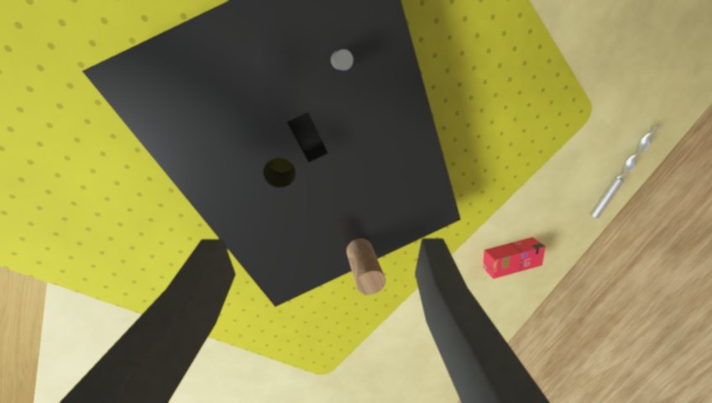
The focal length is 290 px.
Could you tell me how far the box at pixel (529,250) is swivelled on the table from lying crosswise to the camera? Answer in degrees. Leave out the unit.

9

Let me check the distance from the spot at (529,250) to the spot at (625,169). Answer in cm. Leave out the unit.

13.1

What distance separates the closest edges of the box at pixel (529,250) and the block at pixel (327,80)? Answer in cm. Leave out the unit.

8.3

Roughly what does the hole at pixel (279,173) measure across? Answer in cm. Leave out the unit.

2.2

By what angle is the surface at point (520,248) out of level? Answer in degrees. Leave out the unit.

89

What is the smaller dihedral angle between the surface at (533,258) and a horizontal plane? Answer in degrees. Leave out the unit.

0

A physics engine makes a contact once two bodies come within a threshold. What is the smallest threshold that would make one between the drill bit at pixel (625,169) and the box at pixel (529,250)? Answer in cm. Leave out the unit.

6.9

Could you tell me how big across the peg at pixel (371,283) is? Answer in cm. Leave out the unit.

2.2

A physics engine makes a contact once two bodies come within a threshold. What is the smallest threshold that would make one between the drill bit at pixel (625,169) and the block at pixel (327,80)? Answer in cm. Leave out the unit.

18.2

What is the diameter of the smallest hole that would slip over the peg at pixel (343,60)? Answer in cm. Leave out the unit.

1.1

